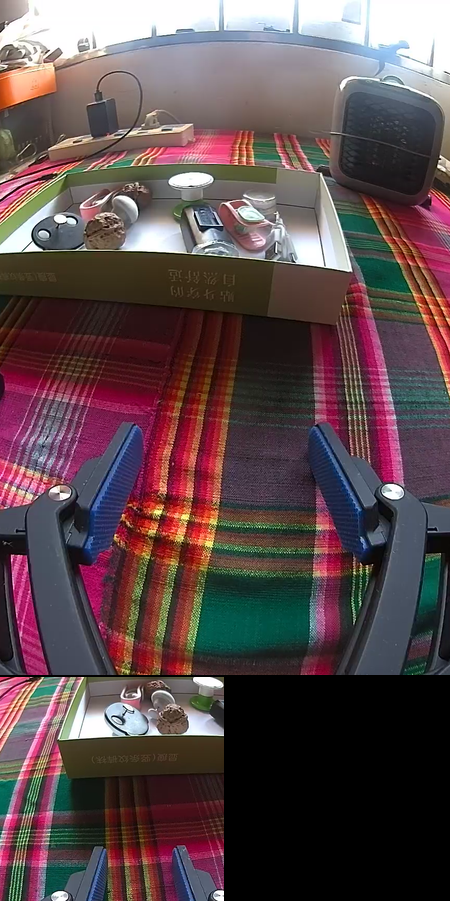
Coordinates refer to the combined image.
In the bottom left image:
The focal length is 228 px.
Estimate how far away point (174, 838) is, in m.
0.136
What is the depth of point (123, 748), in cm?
14.5
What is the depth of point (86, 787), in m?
0.164
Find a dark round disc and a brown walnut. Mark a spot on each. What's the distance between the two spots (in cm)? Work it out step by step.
Dark round disc: pixel (126, 720), depth ≈ 18.5 cm
Brown walnut: pixel (172, 719), depth ≈ 17.8 cm
Difference in the image plane ≈ 3.8 cm
Depth difference = 18.5 − 17.8 = 0.7 cm
Total distance = √(difference in the image plane² + depth difference²) = √(3.8² + 0.7²) = 3.9 cm
